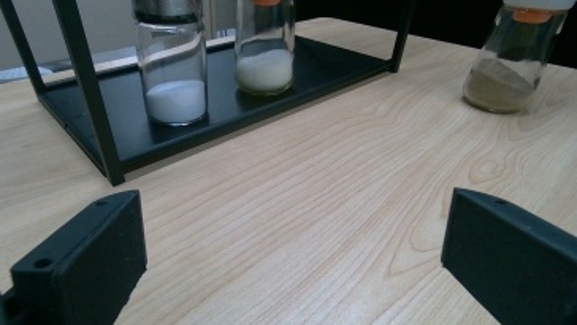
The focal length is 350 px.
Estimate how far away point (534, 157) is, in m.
0.306
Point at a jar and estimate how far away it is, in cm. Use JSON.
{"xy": [511, 57], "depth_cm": 34.3}
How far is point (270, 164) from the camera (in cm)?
29.0
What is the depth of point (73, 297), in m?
0.064
